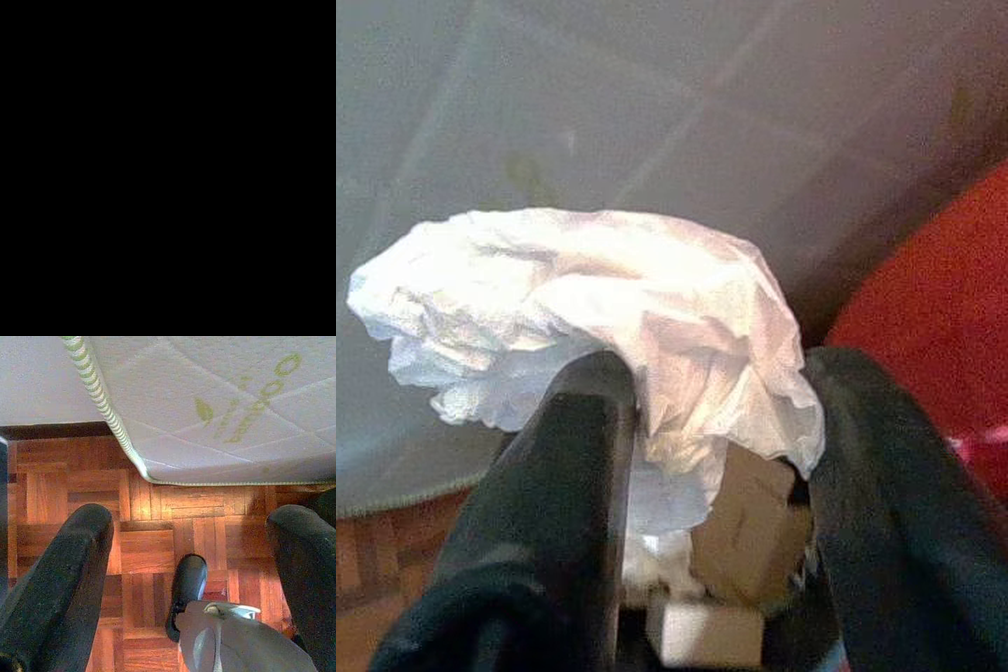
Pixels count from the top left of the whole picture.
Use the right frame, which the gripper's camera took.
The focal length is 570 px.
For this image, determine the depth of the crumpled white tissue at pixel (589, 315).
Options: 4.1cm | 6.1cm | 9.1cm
9.1cm
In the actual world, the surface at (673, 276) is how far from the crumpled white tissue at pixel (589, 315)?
1.5cm.
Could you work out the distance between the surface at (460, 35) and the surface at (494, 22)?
1.3cm.
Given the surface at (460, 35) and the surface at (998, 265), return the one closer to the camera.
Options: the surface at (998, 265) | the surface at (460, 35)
the surface at (460, 35)
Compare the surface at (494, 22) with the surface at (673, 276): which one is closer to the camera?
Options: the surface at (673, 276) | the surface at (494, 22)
the surface at (673, 276)
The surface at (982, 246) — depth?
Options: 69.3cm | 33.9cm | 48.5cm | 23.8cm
23.8cm
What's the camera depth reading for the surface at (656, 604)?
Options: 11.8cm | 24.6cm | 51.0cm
51.0cm
